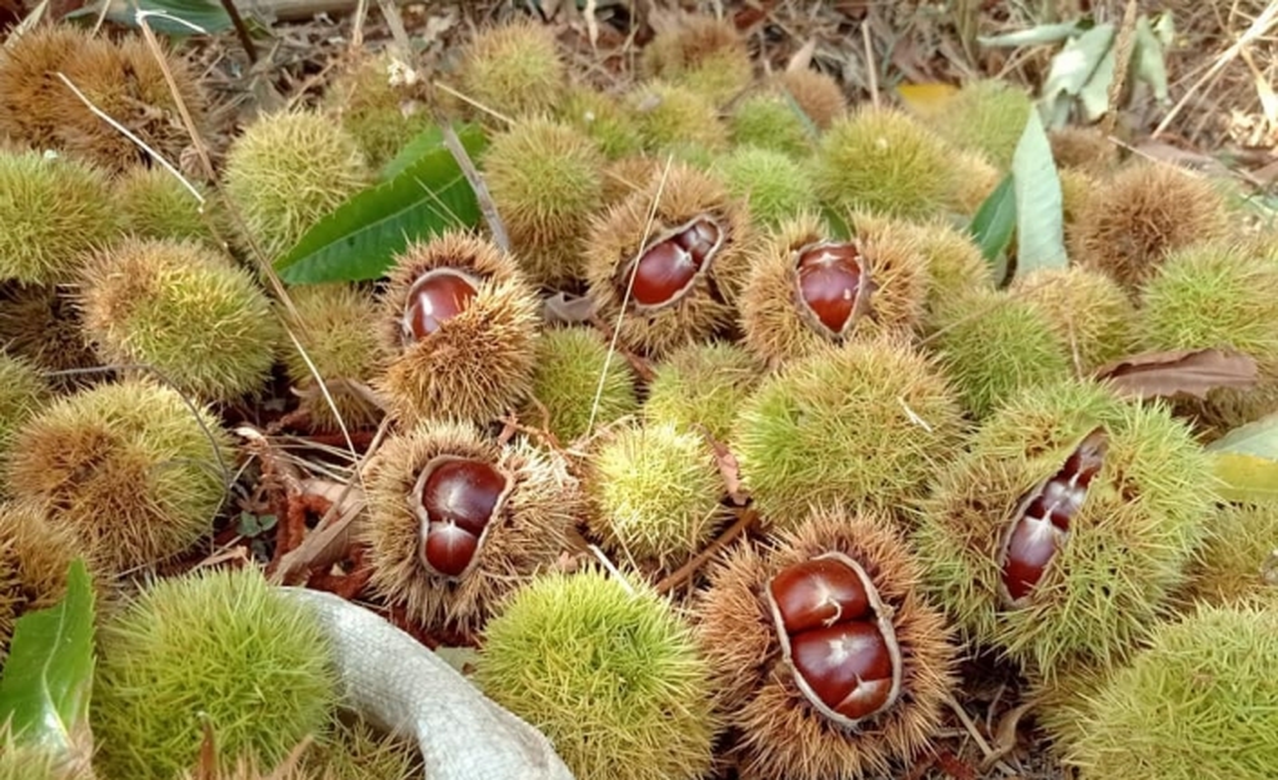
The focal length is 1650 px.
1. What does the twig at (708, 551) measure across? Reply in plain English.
I'd put it at 4 millimeters.
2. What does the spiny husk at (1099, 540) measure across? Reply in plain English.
I'd put it at 87 millimeters.
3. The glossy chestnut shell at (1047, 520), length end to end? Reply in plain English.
Probably 56 millimeters.
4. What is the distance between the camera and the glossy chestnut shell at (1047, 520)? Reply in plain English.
Estimated at 475 millimeters.
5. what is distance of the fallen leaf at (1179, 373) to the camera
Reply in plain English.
Looks like 535 millimeters.
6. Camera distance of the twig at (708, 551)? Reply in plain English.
That's 526 millimeters.
